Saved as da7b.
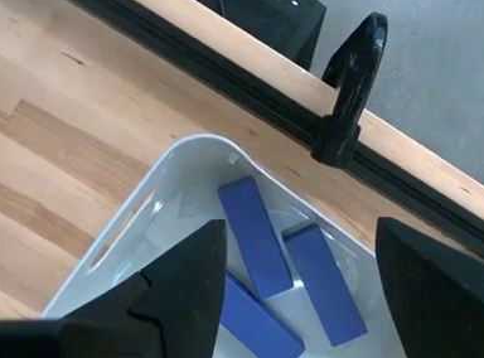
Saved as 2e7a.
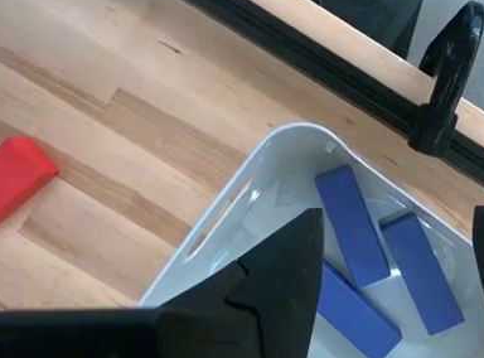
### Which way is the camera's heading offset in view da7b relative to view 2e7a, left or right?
Right.

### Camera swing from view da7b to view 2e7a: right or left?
Left.

